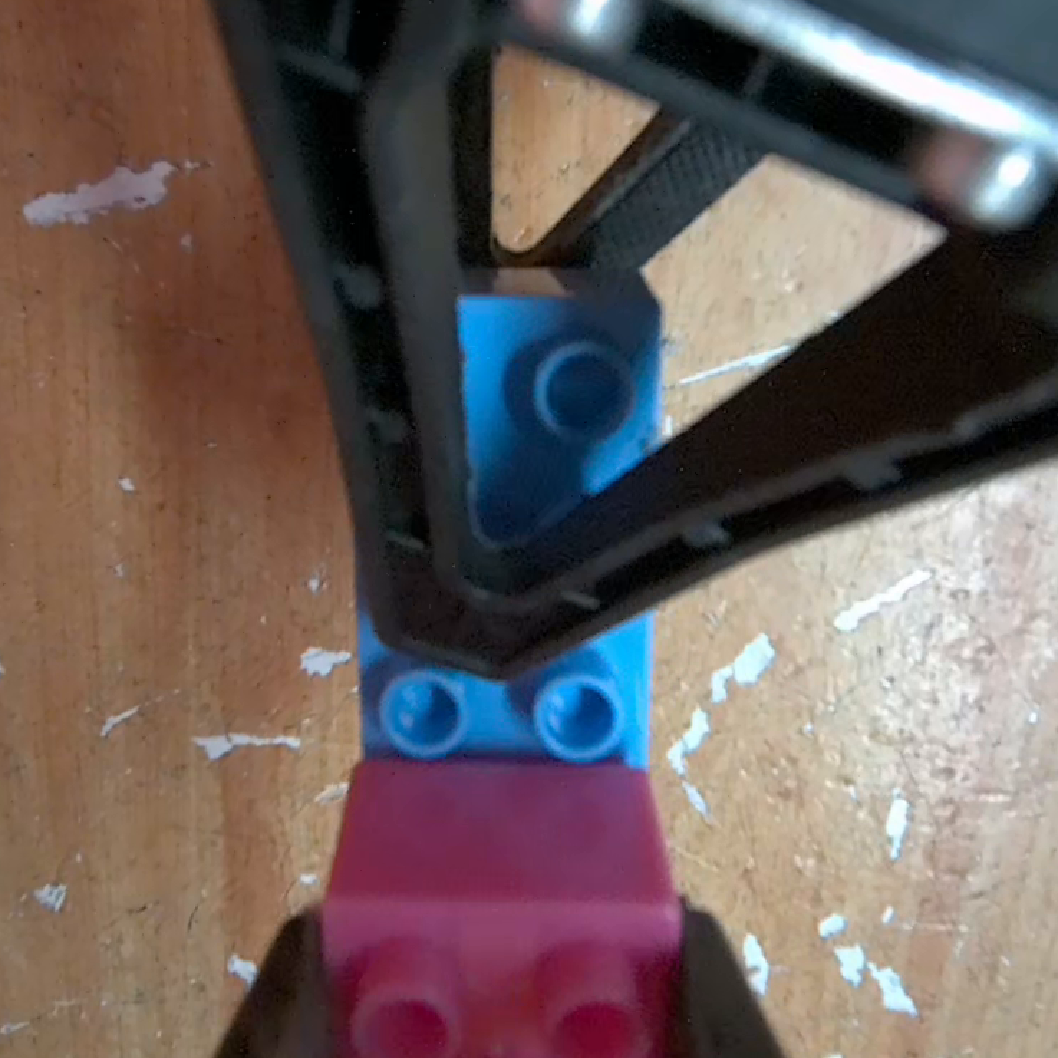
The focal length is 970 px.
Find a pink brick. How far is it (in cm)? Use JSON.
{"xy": [503, 906], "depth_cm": 8.3}
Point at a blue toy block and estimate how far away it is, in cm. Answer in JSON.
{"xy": [560, 339], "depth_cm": 9.3}
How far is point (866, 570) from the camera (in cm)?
18.1
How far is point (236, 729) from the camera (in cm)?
19.4
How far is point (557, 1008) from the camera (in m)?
0.081
